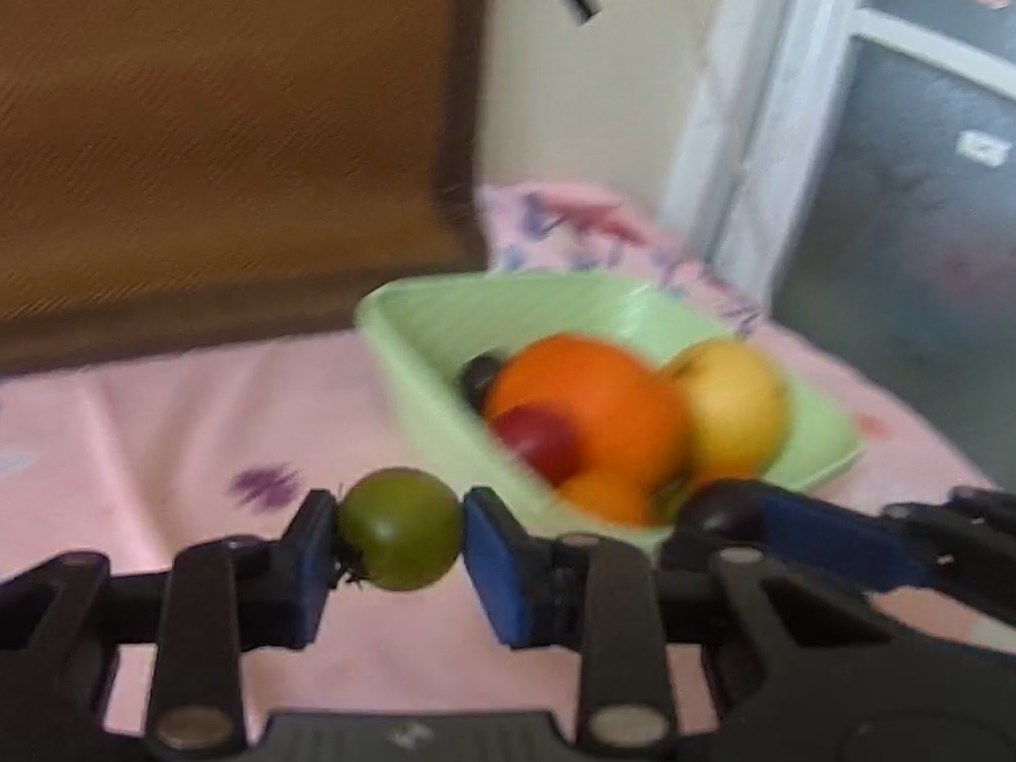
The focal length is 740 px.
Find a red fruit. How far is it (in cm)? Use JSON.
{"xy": [538, 434], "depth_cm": 23.1}
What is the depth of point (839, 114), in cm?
50.8
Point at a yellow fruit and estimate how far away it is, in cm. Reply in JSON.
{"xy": [730, 386], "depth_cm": 27.6}
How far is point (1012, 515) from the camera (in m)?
0.14
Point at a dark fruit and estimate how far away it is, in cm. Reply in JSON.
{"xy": [472, 372], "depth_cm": 31.4}
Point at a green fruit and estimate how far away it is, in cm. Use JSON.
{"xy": [401, 523], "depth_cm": 13.5}
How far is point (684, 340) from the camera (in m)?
0.35
